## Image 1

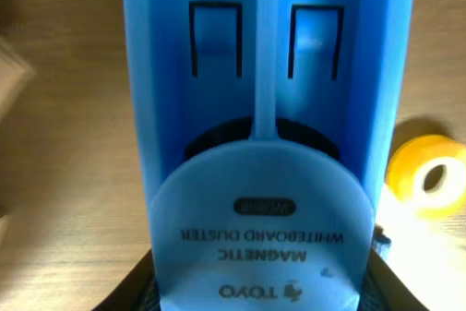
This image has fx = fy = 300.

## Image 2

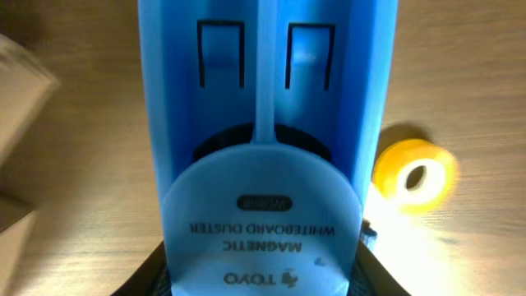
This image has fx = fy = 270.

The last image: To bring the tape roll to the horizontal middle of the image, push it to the left.
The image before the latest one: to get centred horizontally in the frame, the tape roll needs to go left.
